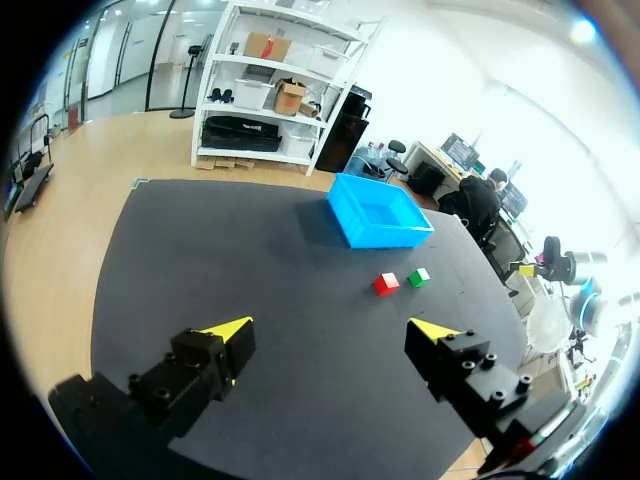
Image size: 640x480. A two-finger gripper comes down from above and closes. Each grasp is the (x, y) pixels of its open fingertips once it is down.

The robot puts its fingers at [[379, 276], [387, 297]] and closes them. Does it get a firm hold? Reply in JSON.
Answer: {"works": true}

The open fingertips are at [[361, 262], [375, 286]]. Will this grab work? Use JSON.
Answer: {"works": false, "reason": "finger_hits_object"}

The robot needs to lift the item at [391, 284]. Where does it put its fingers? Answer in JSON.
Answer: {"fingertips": [[378, 274], [391, 298]]}

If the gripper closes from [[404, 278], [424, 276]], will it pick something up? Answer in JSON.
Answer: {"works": true}

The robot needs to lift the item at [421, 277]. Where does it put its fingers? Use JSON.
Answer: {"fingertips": [[411, 268], [425, 291]]}

